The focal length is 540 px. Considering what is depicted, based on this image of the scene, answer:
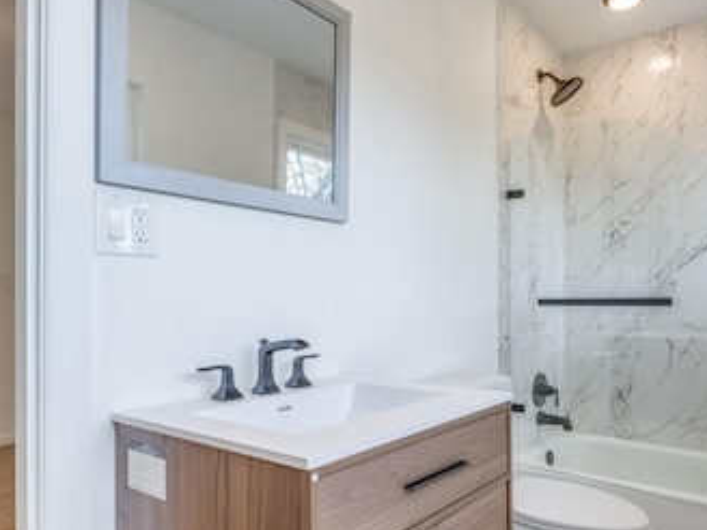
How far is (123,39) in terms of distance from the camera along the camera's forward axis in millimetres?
1164

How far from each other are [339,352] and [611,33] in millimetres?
2434

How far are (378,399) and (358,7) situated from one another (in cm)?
124

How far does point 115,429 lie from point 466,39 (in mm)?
2016

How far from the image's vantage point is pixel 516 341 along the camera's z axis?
252cm

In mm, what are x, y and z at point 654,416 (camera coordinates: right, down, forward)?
(1439, 726, 2366)

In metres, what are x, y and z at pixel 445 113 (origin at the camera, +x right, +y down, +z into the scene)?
(0.38, -0.60, 2.15)

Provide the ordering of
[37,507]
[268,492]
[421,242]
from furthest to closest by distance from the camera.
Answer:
1. [421,242]
2. [37,507]
3. [268,492]

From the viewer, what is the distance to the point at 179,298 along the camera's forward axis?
1.24 meters

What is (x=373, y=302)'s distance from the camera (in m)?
1.75

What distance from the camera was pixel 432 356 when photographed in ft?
6.57

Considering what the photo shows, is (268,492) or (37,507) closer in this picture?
(268,492)

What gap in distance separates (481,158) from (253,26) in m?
1.24

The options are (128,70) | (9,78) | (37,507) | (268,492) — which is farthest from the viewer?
(9,78)

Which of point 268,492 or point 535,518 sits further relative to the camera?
point 535,518

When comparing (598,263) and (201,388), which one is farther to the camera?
(598,263)

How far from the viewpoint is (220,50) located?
141 cm

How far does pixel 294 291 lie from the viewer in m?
1.49

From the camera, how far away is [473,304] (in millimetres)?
2271

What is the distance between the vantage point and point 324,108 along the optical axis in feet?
5.29

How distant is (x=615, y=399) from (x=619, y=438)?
0.61 feet

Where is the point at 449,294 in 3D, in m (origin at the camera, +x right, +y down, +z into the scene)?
(0.40, 0.12, 2.13)

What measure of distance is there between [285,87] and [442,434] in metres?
1.04
